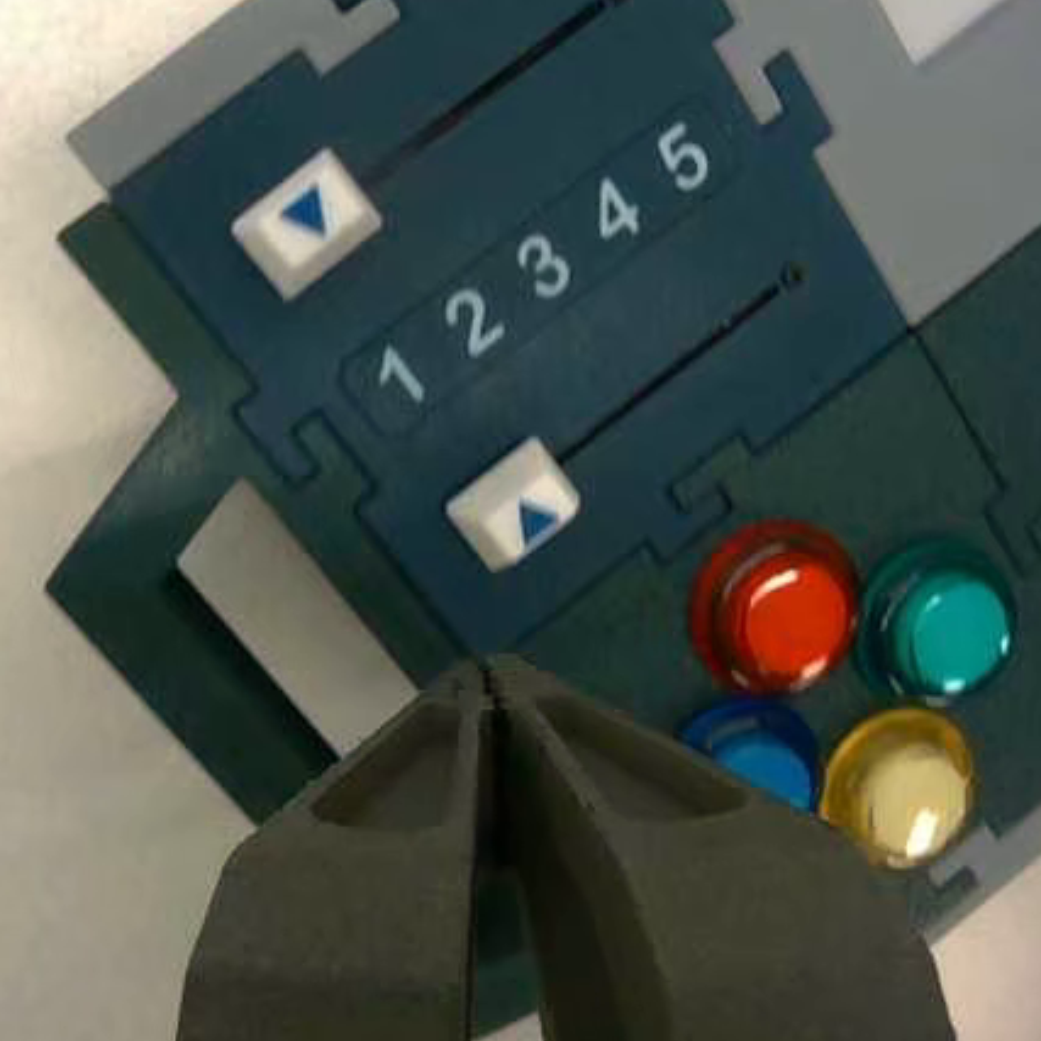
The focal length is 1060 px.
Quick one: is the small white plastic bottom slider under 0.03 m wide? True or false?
true

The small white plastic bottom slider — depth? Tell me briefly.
I'd estimate 0.17 m.

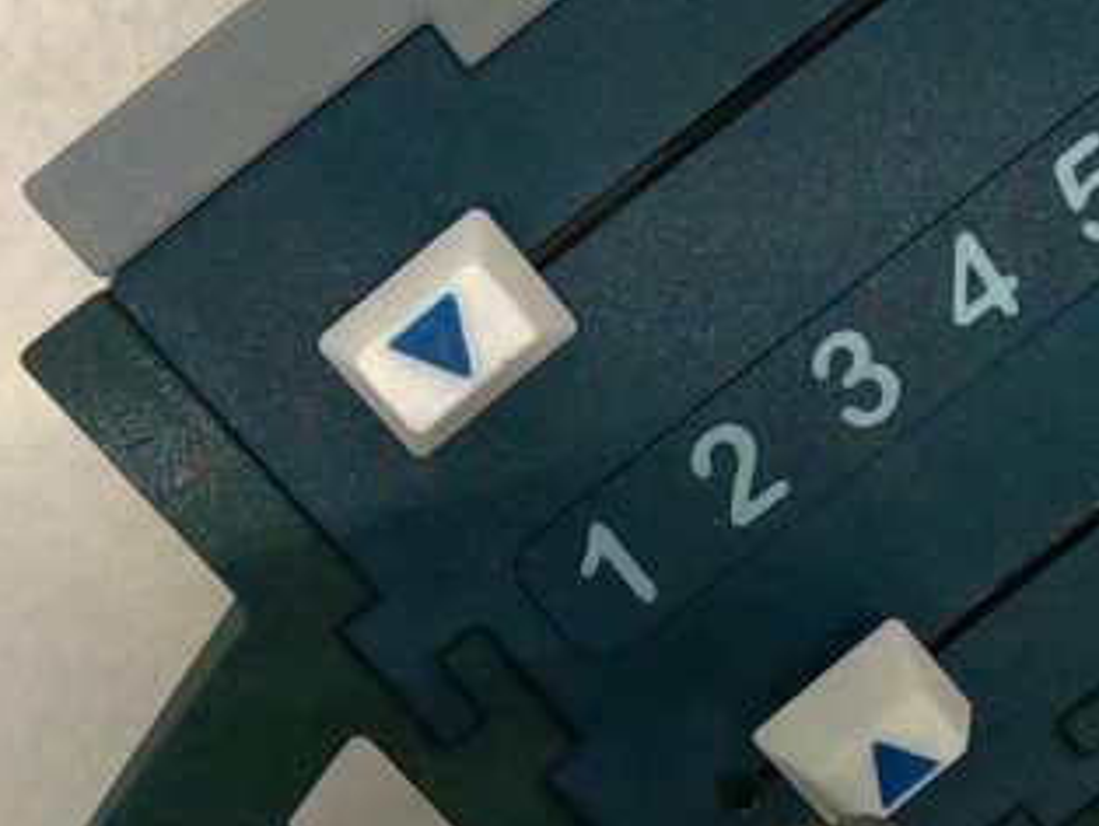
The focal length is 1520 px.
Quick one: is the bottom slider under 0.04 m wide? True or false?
true

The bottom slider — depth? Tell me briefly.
I'd estimate 0.15 m.

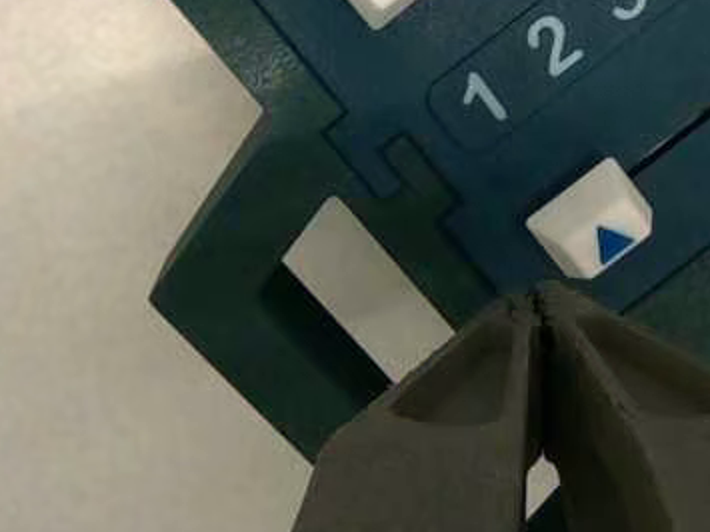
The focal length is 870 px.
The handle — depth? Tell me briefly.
I'd estimate 0.15 m.

